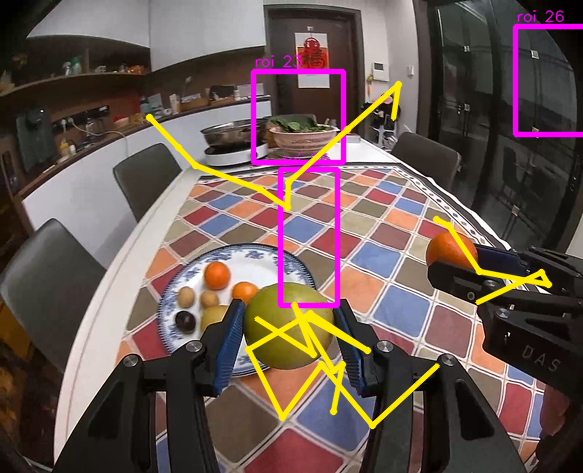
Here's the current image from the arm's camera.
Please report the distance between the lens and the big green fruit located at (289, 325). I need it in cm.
about 10.3 cm
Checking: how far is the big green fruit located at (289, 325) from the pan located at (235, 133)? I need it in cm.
about 73.3 cm
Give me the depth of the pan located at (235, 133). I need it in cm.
about 67.3 cm
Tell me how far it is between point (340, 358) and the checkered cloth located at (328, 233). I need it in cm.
about 23.3 cm
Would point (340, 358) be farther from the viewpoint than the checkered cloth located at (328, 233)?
no
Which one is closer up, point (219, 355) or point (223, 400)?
point (219, 355)
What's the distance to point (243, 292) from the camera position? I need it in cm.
about 26.8 cm
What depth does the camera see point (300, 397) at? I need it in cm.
about 18.7 cm
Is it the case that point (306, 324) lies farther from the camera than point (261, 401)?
no
